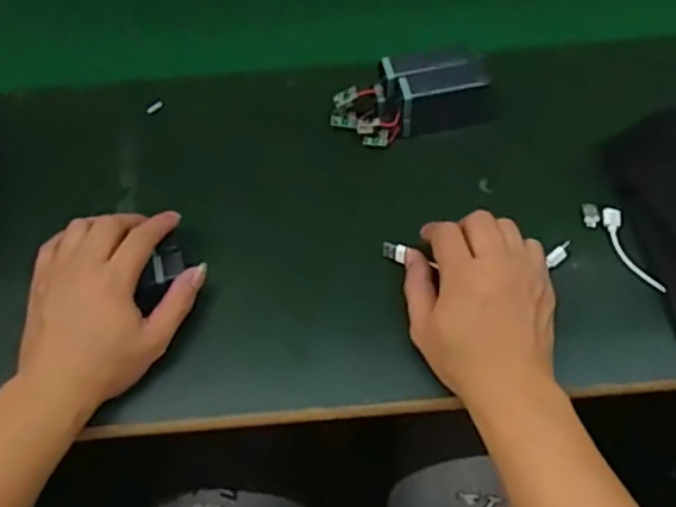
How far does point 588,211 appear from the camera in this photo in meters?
0.554

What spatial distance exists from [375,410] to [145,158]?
1.000ft

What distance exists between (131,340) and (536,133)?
367 mm

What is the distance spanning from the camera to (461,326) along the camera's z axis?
45.6cm

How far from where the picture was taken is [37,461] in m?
0.434

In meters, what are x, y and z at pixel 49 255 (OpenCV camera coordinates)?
(-0.211, 0.001, 0.499)

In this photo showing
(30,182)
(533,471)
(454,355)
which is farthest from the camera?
(30,182)

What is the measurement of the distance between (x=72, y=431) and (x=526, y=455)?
0.292 meters

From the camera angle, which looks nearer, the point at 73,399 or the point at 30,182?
the point at 73,399

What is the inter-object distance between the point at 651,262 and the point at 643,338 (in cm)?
5.9

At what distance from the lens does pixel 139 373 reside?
1.583ft

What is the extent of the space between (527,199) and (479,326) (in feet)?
0.537

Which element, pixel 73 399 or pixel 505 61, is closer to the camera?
pixel 73 399

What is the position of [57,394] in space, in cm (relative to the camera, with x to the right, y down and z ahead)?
(-18.2, 9.1, 44.3)

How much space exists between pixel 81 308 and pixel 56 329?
2.1 centimetres

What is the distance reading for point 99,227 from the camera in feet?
1.653

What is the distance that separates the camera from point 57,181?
60.3 cm

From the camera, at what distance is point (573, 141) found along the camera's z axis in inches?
22.54

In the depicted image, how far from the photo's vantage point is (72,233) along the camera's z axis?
50.1 cm

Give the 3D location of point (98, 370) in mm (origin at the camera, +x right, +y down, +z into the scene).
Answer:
(-159, 78, 454)

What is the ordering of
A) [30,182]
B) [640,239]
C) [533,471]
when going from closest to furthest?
[533,471] → [640,239] → [30,182]

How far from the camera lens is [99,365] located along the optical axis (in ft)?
1.493
